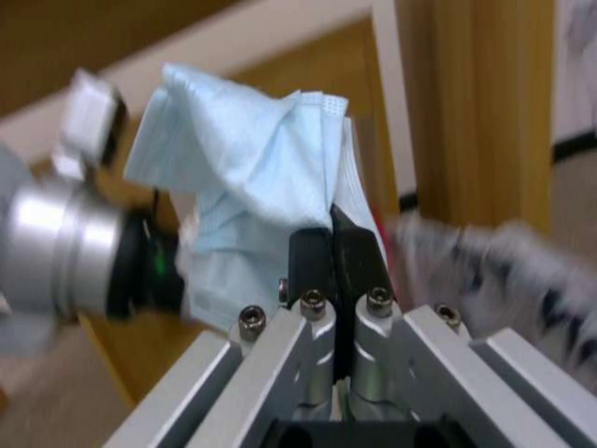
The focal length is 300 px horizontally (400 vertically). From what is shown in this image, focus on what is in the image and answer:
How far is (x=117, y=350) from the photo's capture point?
568 millimetres

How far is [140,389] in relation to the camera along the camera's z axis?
0.597 meters
